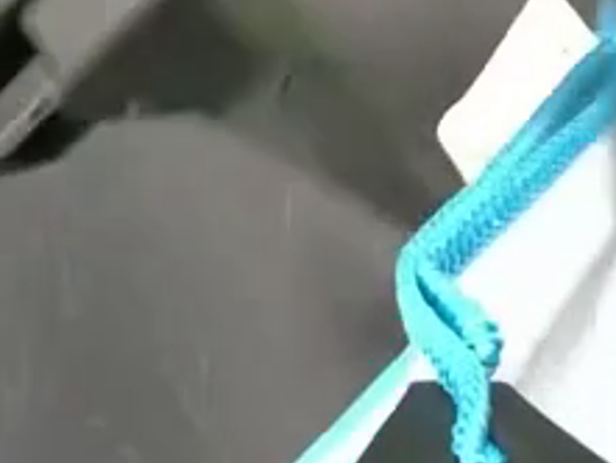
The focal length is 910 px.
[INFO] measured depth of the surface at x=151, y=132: 29.1 cm.
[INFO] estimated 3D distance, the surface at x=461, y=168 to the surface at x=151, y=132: 10.5 cm.
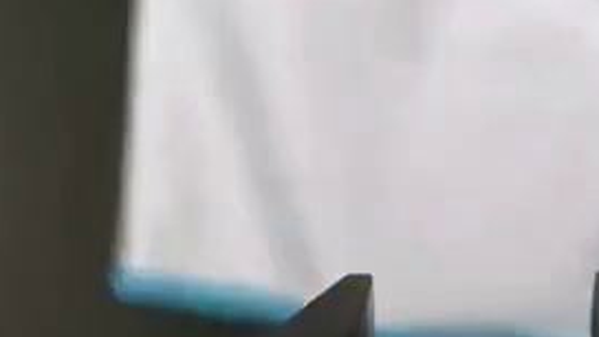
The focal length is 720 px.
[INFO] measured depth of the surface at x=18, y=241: 22.3 cm.
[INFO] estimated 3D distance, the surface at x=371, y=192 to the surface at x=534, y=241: 4.7 cm.
